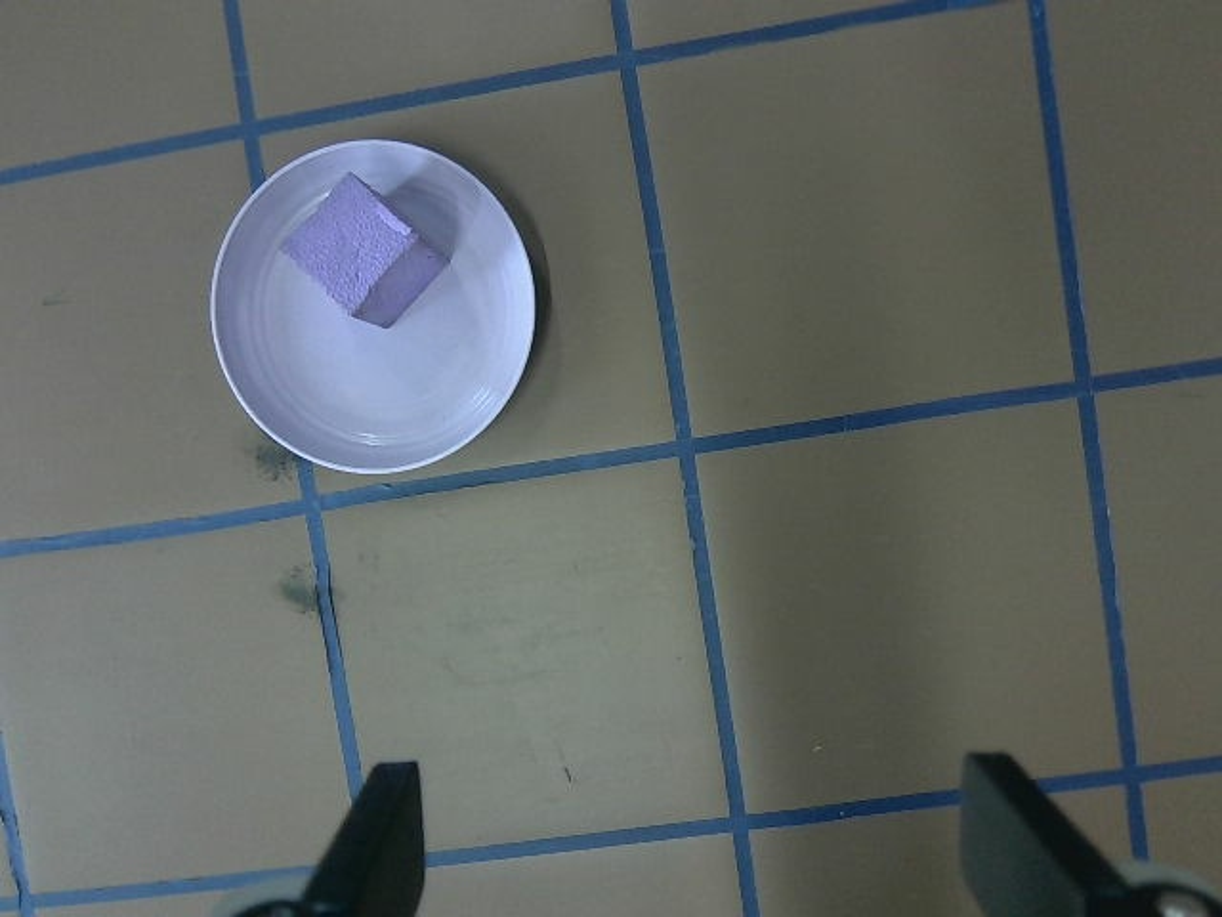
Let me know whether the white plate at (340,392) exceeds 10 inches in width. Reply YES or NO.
NO
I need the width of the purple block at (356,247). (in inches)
3.0 inches
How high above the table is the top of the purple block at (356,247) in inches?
2.6 inches
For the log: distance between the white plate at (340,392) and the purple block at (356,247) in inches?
4.1 inches
